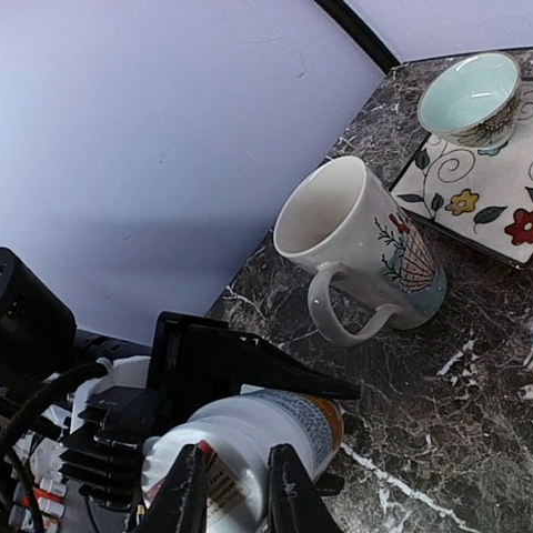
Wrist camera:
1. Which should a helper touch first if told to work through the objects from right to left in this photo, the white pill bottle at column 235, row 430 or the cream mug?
the cream mug
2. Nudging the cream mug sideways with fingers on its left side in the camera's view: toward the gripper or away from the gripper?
away from the gripper
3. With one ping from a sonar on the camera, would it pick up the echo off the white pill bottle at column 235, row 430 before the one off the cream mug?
yes
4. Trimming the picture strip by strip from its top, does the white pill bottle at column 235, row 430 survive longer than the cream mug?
yes
